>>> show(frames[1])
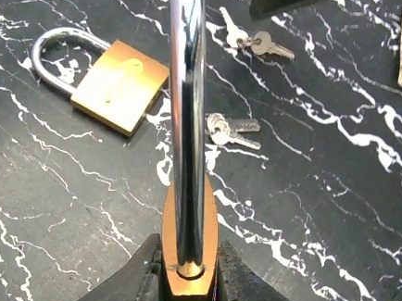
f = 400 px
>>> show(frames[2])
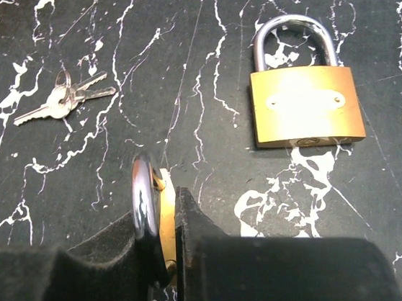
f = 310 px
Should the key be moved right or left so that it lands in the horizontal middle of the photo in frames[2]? Right
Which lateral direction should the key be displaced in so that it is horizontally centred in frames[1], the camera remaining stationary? Left
